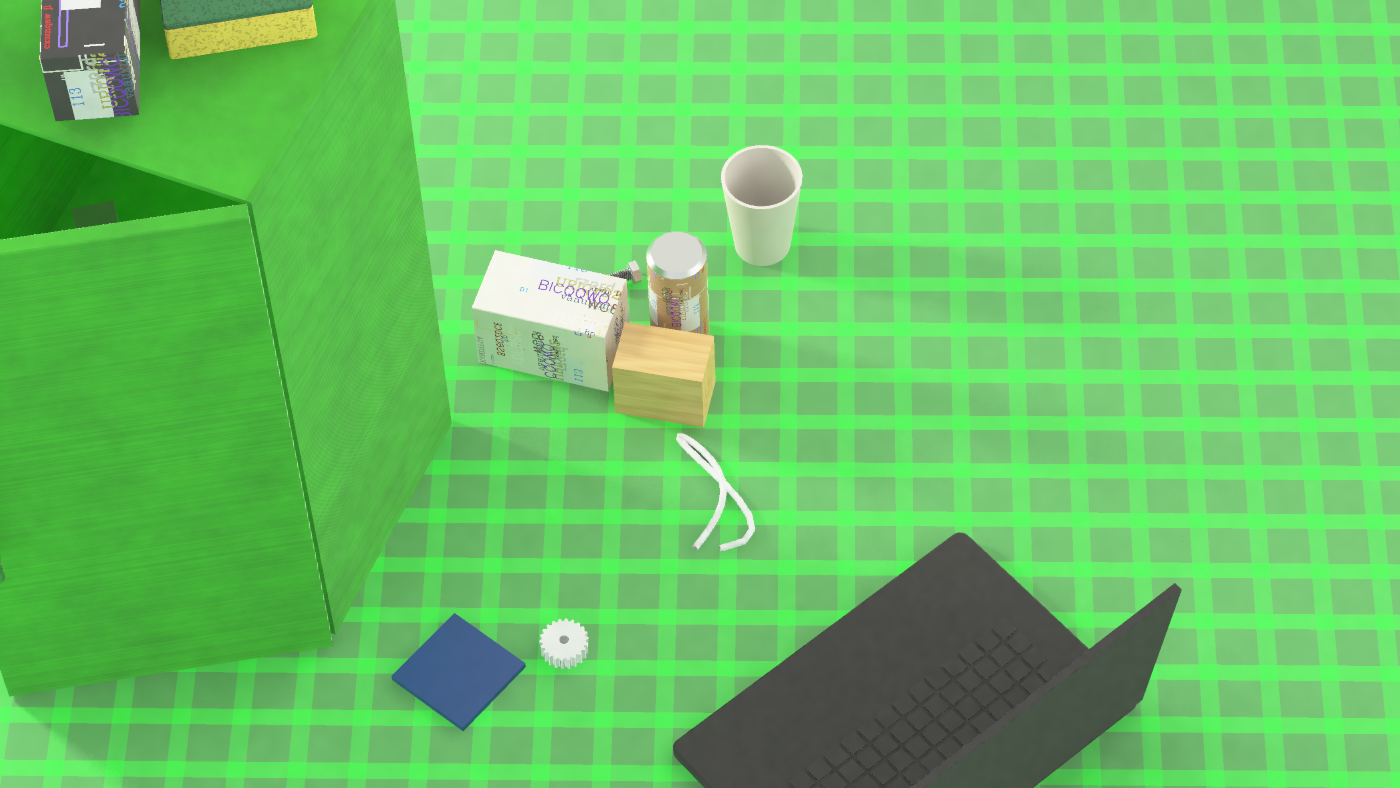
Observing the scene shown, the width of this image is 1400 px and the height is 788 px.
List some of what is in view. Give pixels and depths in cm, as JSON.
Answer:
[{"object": "box", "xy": [550, 320], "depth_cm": 327.7}, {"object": "block", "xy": [664, 374], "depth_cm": 325.7}]

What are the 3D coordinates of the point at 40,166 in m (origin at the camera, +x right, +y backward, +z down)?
(-0.534, -3.010, -0.184)

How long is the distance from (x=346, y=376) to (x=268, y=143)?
0.329 metres

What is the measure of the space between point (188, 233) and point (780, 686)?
2.370 ft

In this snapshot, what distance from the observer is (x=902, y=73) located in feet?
11.613

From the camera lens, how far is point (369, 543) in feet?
10.512

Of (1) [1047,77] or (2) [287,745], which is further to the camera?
(1) [1047,77]

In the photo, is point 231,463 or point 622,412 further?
point 622,412

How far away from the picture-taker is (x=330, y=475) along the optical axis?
3053 mm

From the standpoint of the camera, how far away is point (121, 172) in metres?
3.102

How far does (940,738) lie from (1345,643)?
362 millimetres

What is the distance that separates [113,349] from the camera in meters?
2.794

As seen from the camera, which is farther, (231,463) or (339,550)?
(339,550)

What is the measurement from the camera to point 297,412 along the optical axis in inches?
115.41

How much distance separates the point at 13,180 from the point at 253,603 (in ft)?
1.350

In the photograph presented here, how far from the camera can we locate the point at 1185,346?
10.988ft

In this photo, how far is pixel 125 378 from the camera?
9.270 feet

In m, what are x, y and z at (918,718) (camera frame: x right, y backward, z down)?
(0.183, -3.119, 0.272)
